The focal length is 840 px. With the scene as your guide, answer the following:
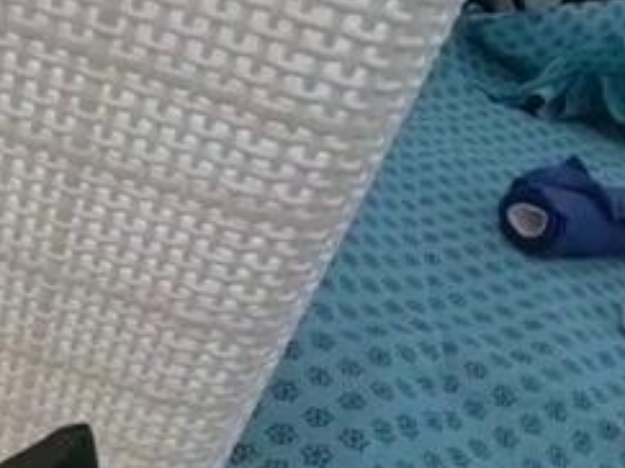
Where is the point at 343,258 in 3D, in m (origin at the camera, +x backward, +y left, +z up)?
(-0.370, -0.013, -0.011)

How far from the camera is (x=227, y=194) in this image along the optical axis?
0.470ft

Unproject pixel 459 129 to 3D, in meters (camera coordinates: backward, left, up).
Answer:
(-0.561, -0.096, 0.068)

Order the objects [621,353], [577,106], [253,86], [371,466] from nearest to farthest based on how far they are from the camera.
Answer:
1. [253,86]
2. [371,466]
3. [621,353]
4. [577,106]

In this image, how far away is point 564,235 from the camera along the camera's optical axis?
0.44 meters

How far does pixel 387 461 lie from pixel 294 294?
0.13 metres

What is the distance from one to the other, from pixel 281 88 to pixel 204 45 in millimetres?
13

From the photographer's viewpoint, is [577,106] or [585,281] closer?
[585,281]

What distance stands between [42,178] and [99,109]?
0.060 feet

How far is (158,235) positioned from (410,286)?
23.7 cm

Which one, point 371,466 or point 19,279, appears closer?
point 19,279

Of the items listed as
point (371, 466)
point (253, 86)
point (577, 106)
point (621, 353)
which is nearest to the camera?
point (253, 86)

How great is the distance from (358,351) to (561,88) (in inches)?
15.70

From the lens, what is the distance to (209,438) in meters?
0.18

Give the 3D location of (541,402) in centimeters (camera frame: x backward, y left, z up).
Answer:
(-33.0, -9.1, -6.7)

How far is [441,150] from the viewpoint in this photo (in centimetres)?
52.3

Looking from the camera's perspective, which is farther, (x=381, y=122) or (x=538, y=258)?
(x=538, y=258)

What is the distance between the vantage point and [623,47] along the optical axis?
60.6 centimetres

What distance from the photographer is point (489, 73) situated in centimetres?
65.1

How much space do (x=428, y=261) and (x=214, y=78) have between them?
0.28 meters

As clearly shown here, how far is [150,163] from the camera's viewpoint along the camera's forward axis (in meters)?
0.14

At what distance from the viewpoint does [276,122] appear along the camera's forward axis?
0.14 metres

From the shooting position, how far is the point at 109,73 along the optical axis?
0.437 feet
